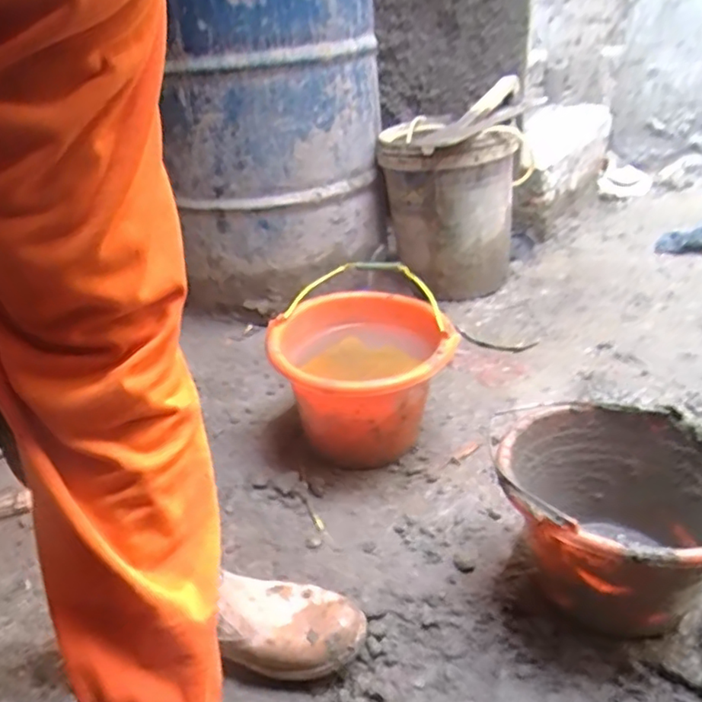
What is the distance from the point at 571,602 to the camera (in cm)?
66.2

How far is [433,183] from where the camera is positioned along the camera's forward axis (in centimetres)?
125.4

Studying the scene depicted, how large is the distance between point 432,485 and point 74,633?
0.644 meters

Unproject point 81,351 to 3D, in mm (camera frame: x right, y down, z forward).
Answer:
(-126, 0, 281)

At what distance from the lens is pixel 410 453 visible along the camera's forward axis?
94.7cm

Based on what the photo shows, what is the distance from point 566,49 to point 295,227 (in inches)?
46.22

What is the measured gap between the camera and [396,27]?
151.4cm

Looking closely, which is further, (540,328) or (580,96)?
(580,96)

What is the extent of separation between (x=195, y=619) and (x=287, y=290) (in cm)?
112.2

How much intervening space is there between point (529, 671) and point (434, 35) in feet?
4.579

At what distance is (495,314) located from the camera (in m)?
1.355

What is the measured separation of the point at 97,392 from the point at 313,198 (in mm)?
1074

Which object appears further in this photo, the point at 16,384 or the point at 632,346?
the point at 632,346

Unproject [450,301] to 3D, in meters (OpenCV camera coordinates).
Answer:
(0.226, -0.113, 1.370)

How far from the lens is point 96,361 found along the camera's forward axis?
28.0 cm

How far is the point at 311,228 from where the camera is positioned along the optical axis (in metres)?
1.320

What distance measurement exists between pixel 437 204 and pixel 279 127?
358mm

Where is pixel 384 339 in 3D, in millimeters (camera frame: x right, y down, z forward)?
(54, -18, 984)

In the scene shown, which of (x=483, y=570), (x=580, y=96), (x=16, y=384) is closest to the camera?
(x=16, y=384)

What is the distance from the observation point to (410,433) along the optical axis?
2.983 ft

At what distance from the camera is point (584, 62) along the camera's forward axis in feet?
5.950

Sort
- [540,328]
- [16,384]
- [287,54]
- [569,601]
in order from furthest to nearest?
[540,328], [287,54], [569,601], [16,384]

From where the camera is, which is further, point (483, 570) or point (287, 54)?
point (287, 54)
